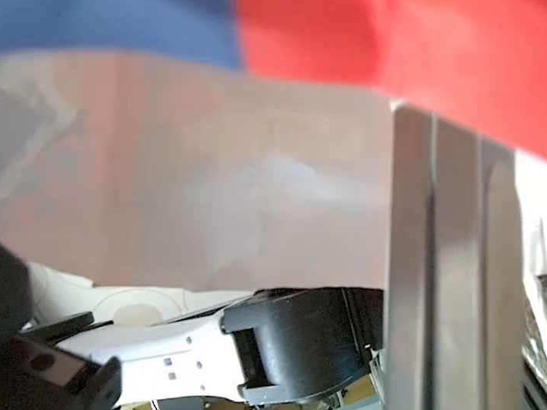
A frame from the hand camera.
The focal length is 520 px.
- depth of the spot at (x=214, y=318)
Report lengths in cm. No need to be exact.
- Roughly 41 cm.
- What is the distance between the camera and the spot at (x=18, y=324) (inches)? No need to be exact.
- Roughly 7 in.
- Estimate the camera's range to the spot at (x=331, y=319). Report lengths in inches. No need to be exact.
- Roughly 14 in.
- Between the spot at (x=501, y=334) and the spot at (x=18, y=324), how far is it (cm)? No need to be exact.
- Roughly 15 cm.
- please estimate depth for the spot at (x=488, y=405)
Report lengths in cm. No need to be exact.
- Roughly 6 cm.
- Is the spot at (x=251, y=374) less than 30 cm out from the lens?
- No.
